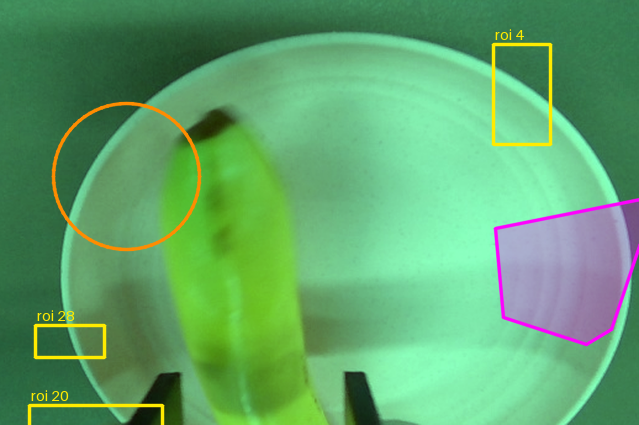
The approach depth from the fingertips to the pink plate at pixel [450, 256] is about 1.9 centimeters.
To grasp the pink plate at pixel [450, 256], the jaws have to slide right.
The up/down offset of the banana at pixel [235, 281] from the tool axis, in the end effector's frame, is 4.8 centimeters up.
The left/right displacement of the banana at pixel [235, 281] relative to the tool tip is 0.5 centimeters to the left.
